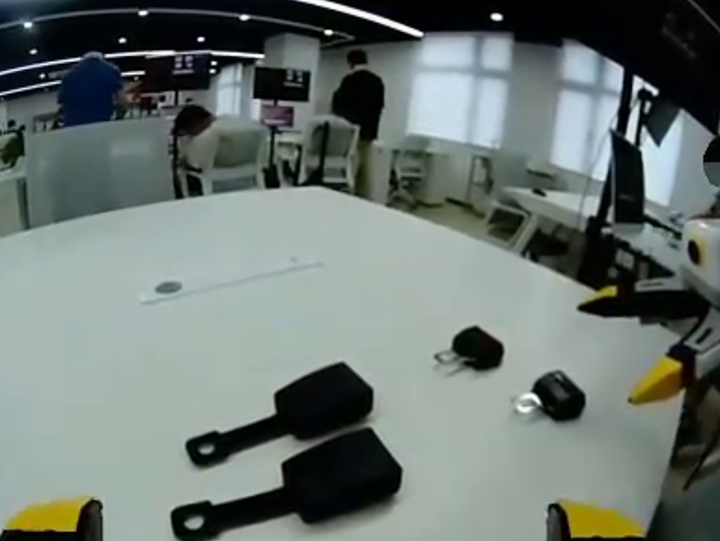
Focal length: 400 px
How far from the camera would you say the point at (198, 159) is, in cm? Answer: From the viewpoint of this photo, the point at (198, 159) is 240.7 centimeters away.
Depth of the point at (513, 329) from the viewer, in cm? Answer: The estimated depth of the point at (513, 329) from the camera is 50.1 centimeters.
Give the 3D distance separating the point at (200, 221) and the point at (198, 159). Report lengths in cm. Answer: The direct distance between the point at (200, 221) and the point at (198, 159) works out to 186.4 centimeters.
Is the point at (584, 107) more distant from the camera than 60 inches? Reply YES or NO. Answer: YES
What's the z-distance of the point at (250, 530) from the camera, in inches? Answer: From the viewpoint of this photo, the point at (250, 530) is 8.0 inches away.
